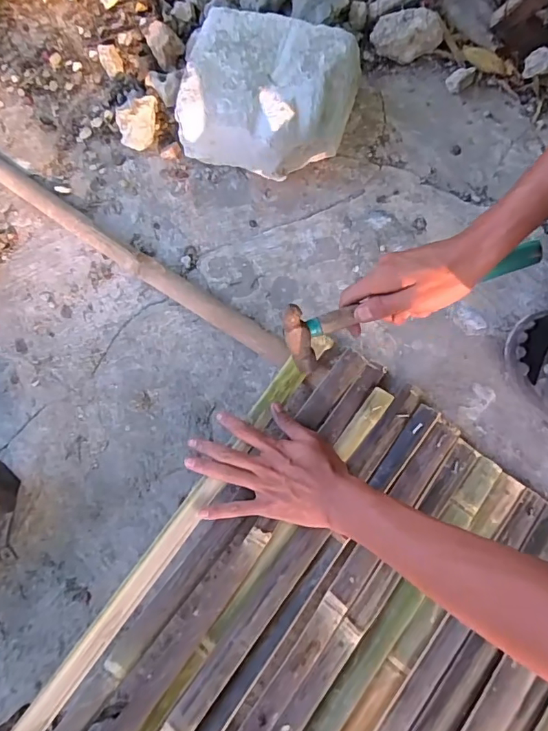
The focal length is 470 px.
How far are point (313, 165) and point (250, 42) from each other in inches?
7.25

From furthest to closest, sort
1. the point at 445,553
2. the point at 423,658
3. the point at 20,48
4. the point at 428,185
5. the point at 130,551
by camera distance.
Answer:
1. the point at 20,48
2. the point at 428,185
3. the point at 130,551
4. the point at 423,658
5. the point at 445,553

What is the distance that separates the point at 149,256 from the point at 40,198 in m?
0.20

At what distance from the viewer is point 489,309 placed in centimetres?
60.6

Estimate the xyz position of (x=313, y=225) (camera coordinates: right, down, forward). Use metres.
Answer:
(0.058, -0.205, 0.672)

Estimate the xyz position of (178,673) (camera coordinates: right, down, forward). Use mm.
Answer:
(-100, 320, 502)

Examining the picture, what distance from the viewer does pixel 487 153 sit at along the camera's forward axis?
0.67 metres

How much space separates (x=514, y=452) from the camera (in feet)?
1.84

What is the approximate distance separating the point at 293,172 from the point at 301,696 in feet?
2.16

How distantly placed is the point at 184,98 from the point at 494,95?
469 millimetres

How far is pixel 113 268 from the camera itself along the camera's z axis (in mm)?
701

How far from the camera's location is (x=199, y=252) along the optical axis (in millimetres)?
686

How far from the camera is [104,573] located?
57.9 cm

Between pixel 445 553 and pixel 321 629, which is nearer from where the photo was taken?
pixel 445 553

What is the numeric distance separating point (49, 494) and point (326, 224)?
519mm

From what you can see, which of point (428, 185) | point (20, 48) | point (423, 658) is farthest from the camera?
point (20, 48)

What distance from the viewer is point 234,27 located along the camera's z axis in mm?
645

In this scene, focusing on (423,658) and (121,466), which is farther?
(121,466)

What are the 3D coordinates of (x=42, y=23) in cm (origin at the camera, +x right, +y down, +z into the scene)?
(-41.3, -61.0, 81.7)

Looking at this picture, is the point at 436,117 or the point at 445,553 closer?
the point at 445,553

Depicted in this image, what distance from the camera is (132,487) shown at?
1.963 ft

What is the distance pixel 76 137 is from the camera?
759 millimetres

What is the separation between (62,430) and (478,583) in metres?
0.53
